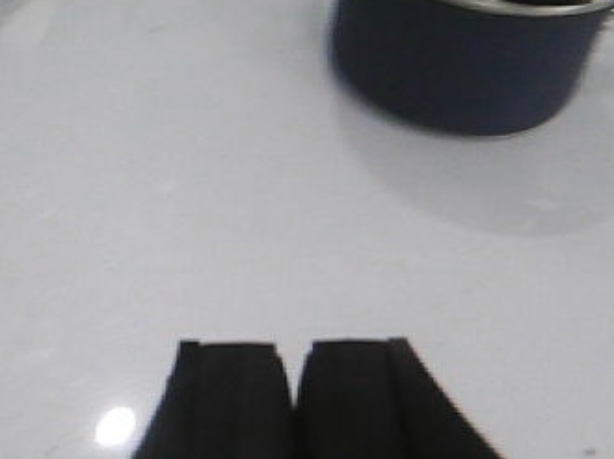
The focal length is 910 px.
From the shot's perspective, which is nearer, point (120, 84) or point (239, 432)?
point (239, 432)

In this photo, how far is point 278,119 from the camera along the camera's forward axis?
1.739ft

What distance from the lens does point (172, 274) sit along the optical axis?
1.410ft

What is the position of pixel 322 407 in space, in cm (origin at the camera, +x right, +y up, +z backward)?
(0.2, -1.9, -10.2)

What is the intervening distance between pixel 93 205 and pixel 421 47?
7.78 inches

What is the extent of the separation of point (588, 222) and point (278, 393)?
0.431 m

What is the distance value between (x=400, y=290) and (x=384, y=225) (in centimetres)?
4.5

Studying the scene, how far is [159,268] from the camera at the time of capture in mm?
431

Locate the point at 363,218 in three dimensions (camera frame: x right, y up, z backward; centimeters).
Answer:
(2.9, 0.6, -47.8)

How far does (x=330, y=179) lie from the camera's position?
498mm

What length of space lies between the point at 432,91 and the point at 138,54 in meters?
0.182

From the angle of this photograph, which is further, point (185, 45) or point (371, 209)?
point (185, 45)

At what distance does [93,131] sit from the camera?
1.632 ft

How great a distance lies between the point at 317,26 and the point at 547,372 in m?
0.294

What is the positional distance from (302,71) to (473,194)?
5.44 inches

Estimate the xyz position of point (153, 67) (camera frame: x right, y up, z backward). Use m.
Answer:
(-0.094, 0.098, -0.550)

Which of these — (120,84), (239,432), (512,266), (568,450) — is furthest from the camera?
(120,84)

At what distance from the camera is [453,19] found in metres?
0.483

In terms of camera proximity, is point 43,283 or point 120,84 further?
point 120,84

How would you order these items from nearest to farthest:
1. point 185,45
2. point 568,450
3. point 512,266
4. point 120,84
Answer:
point 568,450, point 512,266, point 120,84, point 185,45

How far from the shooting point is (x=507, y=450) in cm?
38.7

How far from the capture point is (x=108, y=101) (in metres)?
0.519

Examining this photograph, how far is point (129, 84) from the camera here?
53.3cm
